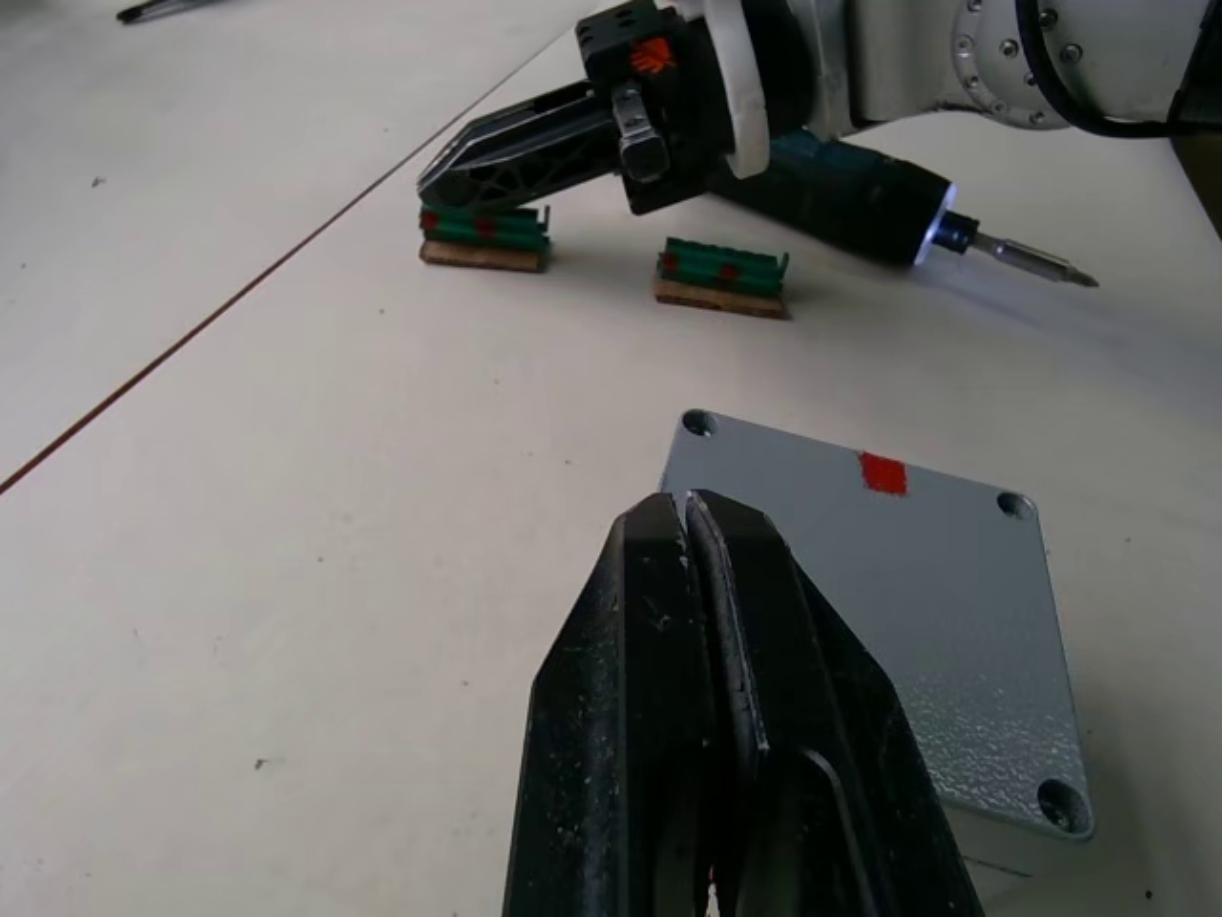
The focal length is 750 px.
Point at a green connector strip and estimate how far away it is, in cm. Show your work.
Position in the image: (684, 262)
Endpoints: (660, 258), (783, 277)
Span in pixels = √((783 - 660)² + (277 - 258)²) = 124 px
True span ≈ 4.5 cm
Depth = focal length × true span / span in pixels = 750 × 4.5 / 124 = 27.2 cm
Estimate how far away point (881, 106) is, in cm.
23.1
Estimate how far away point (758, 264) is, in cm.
26.6
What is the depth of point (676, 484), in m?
0.14
